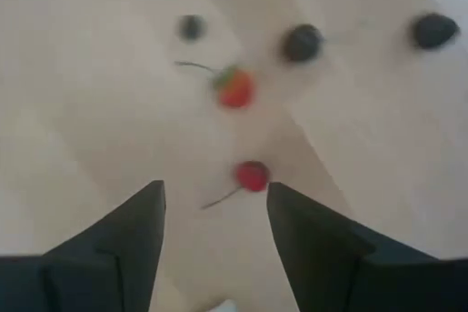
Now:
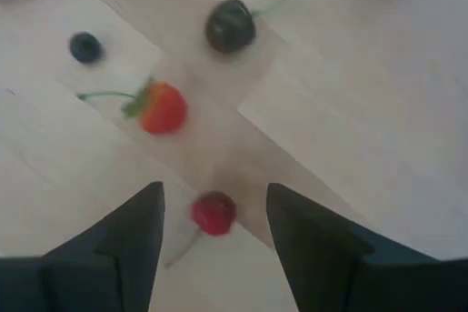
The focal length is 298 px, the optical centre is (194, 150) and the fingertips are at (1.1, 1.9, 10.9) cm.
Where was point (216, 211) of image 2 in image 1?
[254, 175]
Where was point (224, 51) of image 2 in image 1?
[290, 59]
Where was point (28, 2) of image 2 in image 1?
out of view
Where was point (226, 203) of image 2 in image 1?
[263, 170]
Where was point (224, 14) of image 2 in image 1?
[300, 33]
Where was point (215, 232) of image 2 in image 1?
[252, 189]
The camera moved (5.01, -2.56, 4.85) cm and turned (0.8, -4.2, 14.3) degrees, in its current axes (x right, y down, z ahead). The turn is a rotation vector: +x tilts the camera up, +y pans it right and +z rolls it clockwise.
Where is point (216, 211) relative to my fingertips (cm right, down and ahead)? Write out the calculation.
Match in image 1: (254, 175)
Lens distortion: small
With the camera's turn undone = (254, 175) rotated by (-0.8, 4.2, -14.3) degrees = (282, 161)
Disparity in x = 282 - 216 = 66 px
Pixels from centre = 282 - 194 = 88 px
Depth = (focal length * move right - pixels from centre * move ahead) / disparity = (298 * 5.01 - 88 * 4.85) / 66 = (1492.98 - 426.8) / 66 = 1066.18 / 66 = 16.2 cm
Right of the camera = (x - centre x) * depth / focal length = (216 - 194) * 16.2 / 298 = 1.2 cm
Down from the camera = (y - centre y) * depth / focal length = (211 - 150) * 16.2 / 298 = 3.3 cm
Offset = (right, down, depth) - fingertips = (1.2, 3.3, 16.2) - (1.1, 1.9, 10.9) = (0.1, 1.4, 5.3) cm
Between the fingers? no
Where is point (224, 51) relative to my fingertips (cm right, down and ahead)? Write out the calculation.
Match in image 1: (290, 59)
Lens distortion: small
With the camera's turn undone = (290, 59) rotated by (-0.8, 4.2, -14.3) degrees = (288, 37)
Disparity in x = 288 - 224 = 64 px
Pixels from centre = 288 - 194 = 94 px
Depth = (focal length * move right - pixels from centre * move ahead) / disparity = (298 * 5.01 - 94 * 4.85) / 64 = (1492.98 - 455.9) / 64 = 1037.08 / 64 = 16.2 cm
Right of the camera = (x - centre x) * depth / focal length = (224 - 194) * 16.2 / 298 = 1.6 cm
Down from the camera = (y - centre y) * depth / focal length = (51 - 150) * 16.2 / 298 = -5.4 cm
Offset = (right, down, depth) - fingertips = (1.6, -5.4, 16.2) - (1.1, 1.9, 10.9) = (0.5, -7.3, 5.3) cm
Between the fingers? no
